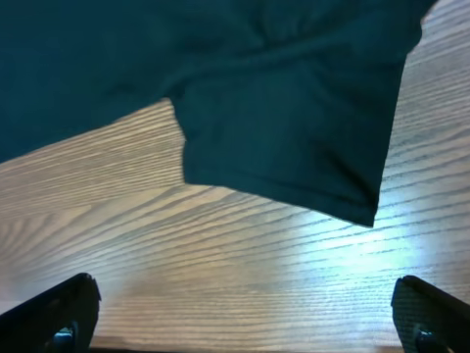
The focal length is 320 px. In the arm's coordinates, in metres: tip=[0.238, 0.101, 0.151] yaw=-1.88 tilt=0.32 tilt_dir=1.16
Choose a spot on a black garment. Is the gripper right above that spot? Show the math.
Black garment: pixel (274, 70)
Going straight down, the gripper lands at: (312, 144)
Gap right in the image ≈ -0.031 m
Gap up in the image ≈ 0.051 m
Image right, in the arm's axes = (cos(yaw), sin(yaw)) = (cos(-1.88), sin(-1.88)) = (-0.304, -0.953)
Image up, in the arm's axes = (-sin(yaw), cos(yaw)) = (0.953, -0.304)
Move = gap right * image right + gap up * image up = -0.031 * (-0.304, -0.953) + 0.051 * (0.953, -0.304) = (0.058, 0.014) m
New position = tip + move = (0.238, 0.101) + (0.058, 0.014) = (0.296, 0.115) m
Length of the move = sqrt(0.058^2 + 0.014^2) = 0.060 m
Lined up (within 0.02 m)? 0.060 >= 0.02, so no
